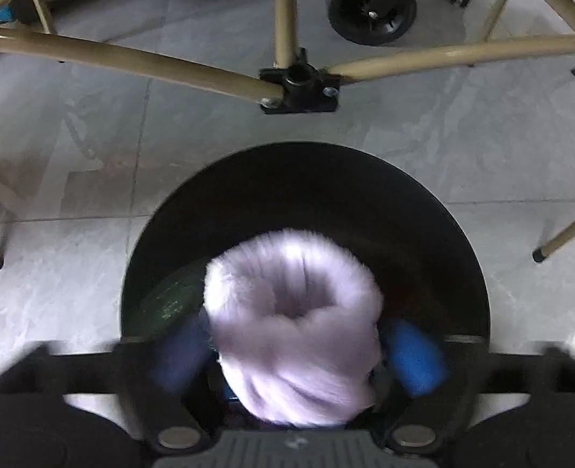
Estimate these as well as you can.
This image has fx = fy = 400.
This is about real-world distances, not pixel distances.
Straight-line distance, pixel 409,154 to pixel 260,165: 40.6cm.
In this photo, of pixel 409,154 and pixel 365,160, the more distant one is pixel 409,154.
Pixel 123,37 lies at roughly 67.3cm from the camera.
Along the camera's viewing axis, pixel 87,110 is 59.6cm out.
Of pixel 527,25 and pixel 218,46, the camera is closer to pixel 218,46.
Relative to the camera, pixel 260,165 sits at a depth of 26.2cm.
